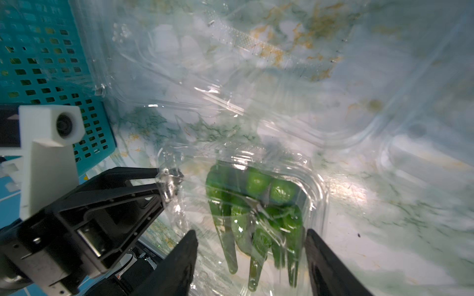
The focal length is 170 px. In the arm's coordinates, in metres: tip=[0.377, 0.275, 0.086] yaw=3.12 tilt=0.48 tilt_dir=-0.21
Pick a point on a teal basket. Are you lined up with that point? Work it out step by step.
Teal basket: pixel (51, 48)
Where the gripper would land: (280, 175)
Gap right in the picture: about -0.293 m
Gap up in the picture: about 0.109 m
Picture right, in the arm's axes = (cos(yaw), sin(yaw)) = (cos(3.12), sin(3.12)) = (-1.000, 0.022)
Picture up, in the arm's axes = (-sin(yaw), cos(yaw)) = (-0.022, -1.000)
Move = gap right * picture right + gap up * picture up = -0.293 * (-1.000, 0.022) + 0.109 * (-0.022, -1.000) = (0.291, -0.115) m
Target = tip + move = (0.377, 0.275) + (0.291, -0.115) = (0.668, 0.160) m
Length of the move = sqrt(0.291^2 + (-0.115)^2) = 0.313 m
Lined up (within 0.02 m)? 0.313 >= 0.02, so no
